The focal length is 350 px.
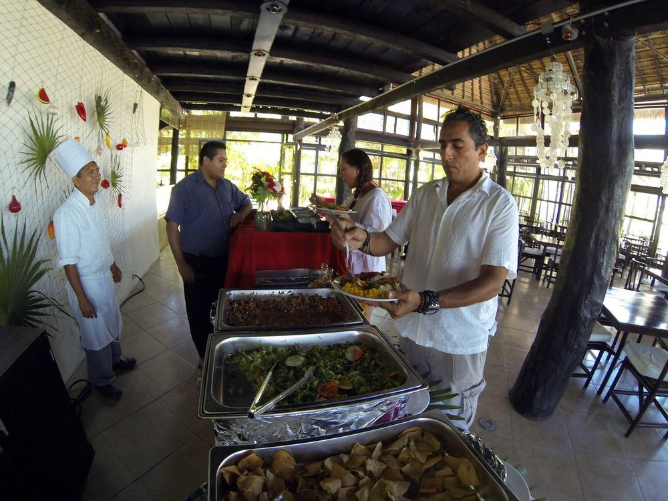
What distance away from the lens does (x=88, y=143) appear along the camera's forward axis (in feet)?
8.48

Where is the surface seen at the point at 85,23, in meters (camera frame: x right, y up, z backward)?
(-1.49, 1.36, -2.12)

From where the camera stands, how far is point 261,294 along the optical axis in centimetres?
179

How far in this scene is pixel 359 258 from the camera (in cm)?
275

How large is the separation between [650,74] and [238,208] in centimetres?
794

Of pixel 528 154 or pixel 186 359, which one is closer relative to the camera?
pixel 186 359

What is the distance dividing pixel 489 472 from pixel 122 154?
3941mm

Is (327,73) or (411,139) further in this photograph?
(411,139)

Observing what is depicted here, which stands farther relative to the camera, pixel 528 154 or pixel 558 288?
pixel 528 154

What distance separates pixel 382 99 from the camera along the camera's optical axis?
3682 millimetres

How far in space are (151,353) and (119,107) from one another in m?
2.24

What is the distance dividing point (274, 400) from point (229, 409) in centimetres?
12

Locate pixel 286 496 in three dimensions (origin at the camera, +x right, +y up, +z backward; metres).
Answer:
(-0.09, -0.48, -0.69)

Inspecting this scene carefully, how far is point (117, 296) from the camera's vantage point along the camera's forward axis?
3.46 m

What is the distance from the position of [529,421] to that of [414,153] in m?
9.05

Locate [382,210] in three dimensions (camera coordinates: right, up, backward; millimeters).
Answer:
(351, 288, -2564)

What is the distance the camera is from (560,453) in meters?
2.14

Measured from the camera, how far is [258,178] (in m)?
2.64

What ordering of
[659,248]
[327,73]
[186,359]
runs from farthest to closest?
[659,248]
[327,73]
[186,359]

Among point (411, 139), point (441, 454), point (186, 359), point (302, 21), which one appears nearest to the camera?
point (441, 454)

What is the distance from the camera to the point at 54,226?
1.80 m

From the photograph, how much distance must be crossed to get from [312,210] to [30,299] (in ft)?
5.76

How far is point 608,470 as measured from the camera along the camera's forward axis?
2041 mm
